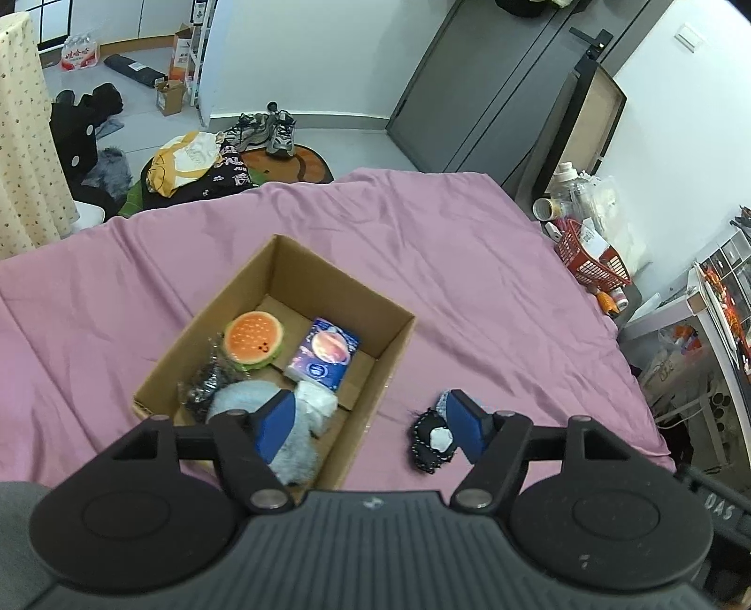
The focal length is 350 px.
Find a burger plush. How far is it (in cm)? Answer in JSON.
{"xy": [254, 339], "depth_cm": 30.3}
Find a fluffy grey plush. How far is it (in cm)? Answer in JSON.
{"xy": [244, 399], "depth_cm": 23.1}
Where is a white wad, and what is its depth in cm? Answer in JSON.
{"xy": [317, 399], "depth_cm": 29.8}
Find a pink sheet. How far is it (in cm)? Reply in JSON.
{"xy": [470, 291], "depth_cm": 50.4}
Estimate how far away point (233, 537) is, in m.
0.048
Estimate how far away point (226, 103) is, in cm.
110.1
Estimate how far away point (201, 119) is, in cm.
115.2
